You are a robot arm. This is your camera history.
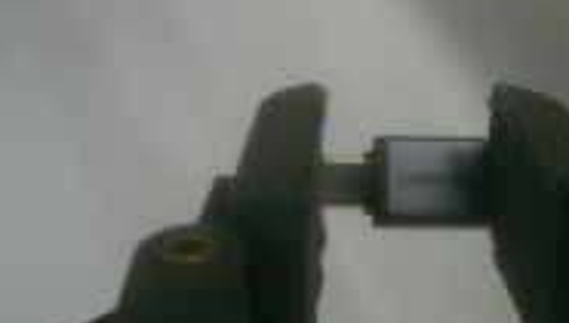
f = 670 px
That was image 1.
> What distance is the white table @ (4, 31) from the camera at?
20.4cm
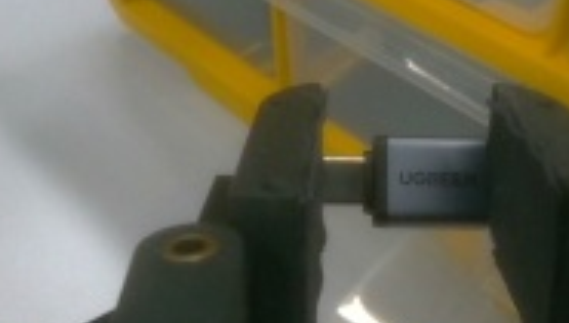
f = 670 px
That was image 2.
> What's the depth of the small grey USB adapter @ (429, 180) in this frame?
8.7cm
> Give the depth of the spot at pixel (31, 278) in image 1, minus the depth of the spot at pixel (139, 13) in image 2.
-19.7cm
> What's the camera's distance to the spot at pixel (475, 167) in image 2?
8.8cm
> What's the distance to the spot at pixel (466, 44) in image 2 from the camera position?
20.9cm
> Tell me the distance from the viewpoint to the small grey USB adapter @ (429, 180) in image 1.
8.7cm
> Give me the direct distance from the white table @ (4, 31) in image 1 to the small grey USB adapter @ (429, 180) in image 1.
16.0cm
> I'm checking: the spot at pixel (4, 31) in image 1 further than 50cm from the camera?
No
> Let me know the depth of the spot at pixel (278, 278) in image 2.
7.5cm
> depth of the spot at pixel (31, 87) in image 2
36.9cm
